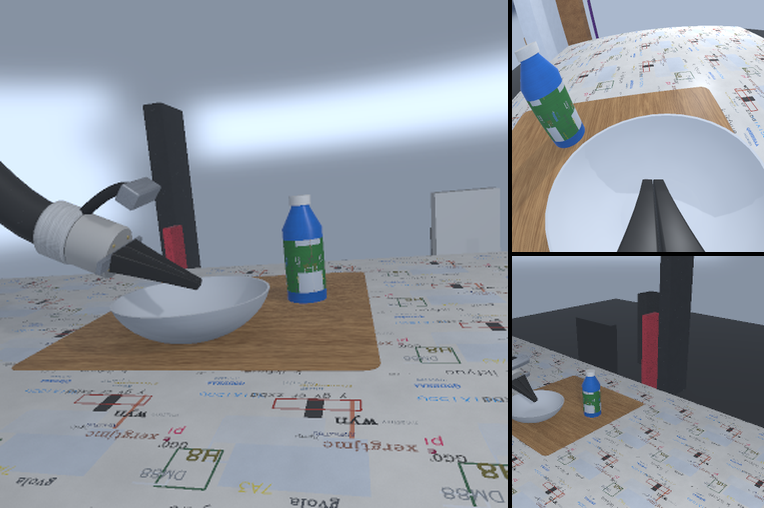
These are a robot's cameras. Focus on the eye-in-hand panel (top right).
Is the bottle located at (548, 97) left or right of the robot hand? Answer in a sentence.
With the gripper as reference, the bottle located at (548, 97) sits to the left.
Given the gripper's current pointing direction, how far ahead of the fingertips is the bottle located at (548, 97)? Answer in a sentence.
The remaining forward travel before the fingers are even with the bottle located at (548, 97) is 7.6cm.
